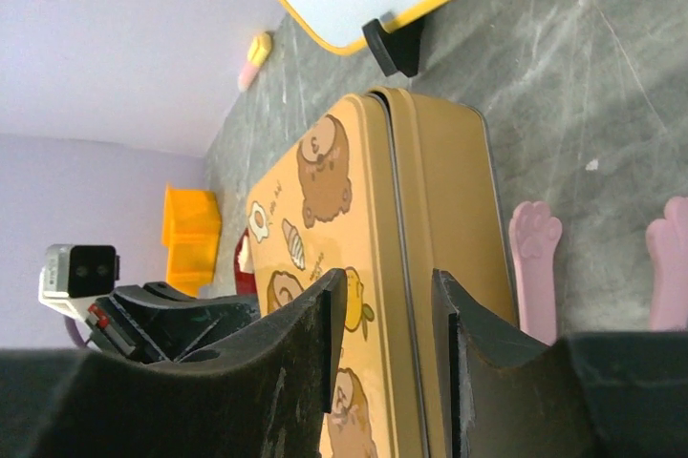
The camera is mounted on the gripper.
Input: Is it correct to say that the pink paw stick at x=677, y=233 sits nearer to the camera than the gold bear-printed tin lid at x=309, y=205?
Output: yes
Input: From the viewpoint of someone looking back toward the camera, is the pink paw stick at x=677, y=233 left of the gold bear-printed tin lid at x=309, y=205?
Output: yes
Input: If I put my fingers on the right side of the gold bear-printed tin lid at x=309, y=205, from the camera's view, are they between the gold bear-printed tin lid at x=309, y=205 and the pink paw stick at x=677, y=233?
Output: yes
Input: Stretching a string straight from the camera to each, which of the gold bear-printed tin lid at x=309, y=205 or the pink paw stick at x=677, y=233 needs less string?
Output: the pink paw stick
